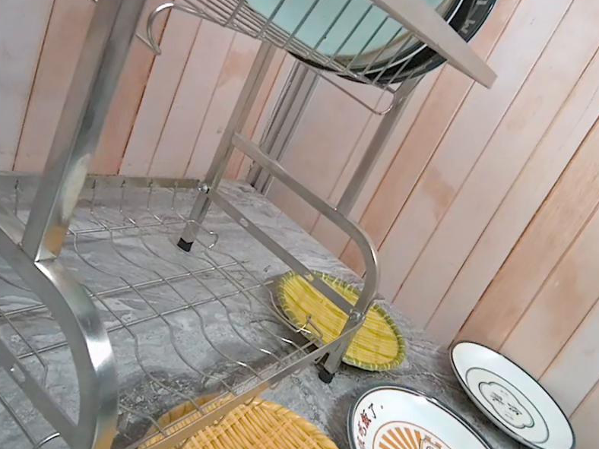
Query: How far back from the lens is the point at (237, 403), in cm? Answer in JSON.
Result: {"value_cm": 36.1}
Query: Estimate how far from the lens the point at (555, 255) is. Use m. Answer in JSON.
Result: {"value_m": 0.723}
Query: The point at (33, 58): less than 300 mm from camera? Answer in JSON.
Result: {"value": false}
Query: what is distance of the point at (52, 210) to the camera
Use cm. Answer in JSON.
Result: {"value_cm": 24.5}
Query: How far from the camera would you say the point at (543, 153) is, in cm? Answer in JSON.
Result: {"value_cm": 72.7}
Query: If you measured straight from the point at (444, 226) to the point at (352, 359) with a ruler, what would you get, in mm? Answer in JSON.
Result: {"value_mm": 343}
